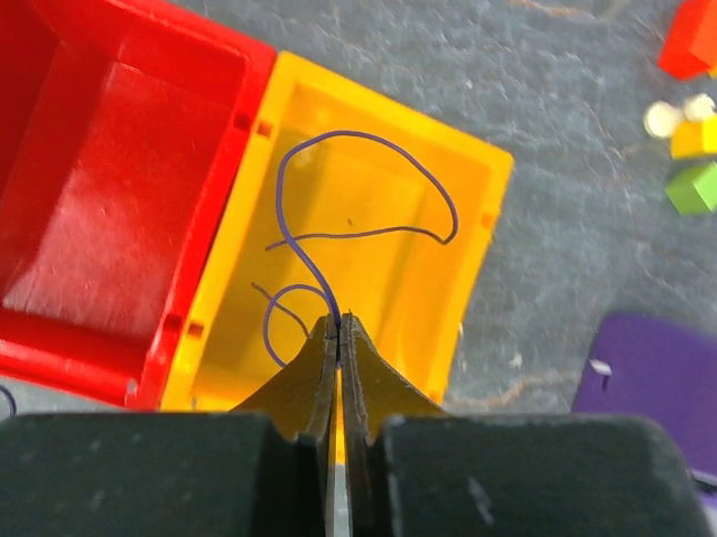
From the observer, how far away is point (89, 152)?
253 millimetres

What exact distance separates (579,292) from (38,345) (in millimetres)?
326

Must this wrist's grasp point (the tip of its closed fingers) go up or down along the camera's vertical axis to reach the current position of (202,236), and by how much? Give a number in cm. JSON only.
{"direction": "up", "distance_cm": 3.1}

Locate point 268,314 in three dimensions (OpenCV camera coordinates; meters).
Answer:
(-0.052, 0.027, 0.280)

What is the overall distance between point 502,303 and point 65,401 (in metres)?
0.27

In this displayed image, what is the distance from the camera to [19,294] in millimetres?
246

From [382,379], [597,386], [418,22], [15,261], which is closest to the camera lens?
[382,379]

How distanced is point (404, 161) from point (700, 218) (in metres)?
0.24

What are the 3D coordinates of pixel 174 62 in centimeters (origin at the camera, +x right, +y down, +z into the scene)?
(-8.9, -9.9, 22.9)

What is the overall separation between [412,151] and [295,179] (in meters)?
0.08

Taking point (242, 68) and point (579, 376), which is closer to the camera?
point (242, 68)

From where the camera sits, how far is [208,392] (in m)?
0.24

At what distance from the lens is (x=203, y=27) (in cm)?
19.5

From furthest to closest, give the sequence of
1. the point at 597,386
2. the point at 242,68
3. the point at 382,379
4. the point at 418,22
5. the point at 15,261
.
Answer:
1. the point at 597,386
2. the point at 418,22
3. the point at 15,261
4. the point at 242,68
5. the point at 382,379

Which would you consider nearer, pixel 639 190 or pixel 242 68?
pixel 242 68

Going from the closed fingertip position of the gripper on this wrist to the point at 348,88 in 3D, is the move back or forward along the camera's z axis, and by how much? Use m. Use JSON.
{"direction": "forward", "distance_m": 0.062}

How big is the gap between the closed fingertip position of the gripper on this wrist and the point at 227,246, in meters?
0.07

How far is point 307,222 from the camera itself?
285 mm

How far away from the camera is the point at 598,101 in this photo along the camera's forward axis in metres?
0.34

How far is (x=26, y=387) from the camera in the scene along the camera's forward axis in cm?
25.2

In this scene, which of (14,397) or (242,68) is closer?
(242,68)

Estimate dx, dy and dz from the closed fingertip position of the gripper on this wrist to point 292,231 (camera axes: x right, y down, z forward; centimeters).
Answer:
(-3.3, -4.0, 13.4)

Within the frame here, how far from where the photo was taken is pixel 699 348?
284 mm

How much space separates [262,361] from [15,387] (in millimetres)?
131

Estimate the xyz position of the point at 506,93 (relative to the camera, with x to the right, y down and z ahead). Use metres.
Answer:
(0.098, -0.115, 0.321)

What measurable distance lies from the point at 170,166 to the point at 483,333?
0.22 m

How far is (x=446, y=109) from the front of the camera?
1.016 feet
